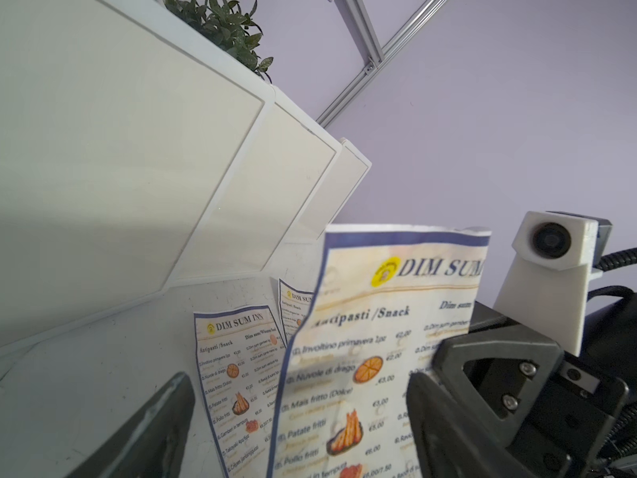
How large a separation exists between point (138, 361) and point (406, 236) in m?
0.25

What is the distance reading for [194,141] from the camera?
17.2 centimetres

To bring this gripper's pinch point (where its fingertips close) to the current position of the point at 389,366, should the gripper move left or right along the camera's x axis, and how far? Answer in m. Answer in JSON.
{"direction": "right", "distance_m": 0.036}

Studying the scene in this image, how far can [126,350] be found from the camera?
0.724 feet

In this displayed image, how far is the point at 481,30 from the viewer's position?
0.71 m

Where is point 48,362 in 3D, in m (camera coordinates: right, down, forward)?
(-0.191, 0.082, 0.180)

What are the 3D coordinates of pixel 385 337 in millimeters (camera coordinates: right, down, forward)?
(27, 38, 113)

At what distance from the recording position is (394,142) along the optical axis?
31.80 inches

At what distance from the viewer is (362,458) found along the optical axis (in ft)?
0.41

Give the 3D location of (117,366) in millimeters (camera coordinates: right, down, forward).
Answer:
(-164, 97, 210)

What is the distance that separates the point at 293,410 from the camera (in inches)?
3.90

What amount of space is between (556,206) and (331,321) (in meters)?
0.77

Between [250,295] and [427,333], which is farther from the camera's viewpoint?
[250,295]

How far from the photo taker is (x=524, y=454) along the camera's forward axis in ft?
0.53

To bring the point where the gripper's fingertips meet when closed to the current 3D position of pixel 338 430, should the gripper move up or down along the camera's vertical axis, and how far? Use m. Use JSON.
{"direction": "down", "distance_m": 0.026}

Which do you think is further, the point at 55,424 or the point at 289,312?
the point at 289,312

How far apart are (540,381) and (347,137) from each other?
2.662ft

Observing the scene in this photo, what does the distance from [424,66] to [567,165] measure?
0.42 metres

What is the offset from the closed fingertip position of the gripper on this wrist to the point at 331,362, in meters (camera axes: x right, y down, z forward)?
(0.009, -0.006, 0.006)

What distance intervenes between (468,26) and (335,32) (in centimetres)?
36.1

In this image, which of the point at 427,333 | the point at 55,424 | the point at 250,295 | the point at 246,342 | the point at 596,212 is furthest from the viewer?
the point at 596,212

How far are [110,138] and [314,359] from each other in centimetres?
14.0

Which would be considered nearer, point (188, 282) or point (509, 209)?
point (188, 282)

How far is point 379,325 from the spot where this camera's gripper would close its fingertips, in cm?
3.6

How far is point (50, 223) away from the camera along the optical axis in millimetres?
134

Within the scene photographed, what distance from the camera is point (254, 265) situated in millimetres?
385

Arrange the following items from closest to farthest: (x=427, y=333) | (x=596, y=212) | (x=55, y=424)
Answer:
(x=427, y=333)
(x=55, y=424)
(x=596, y=212)
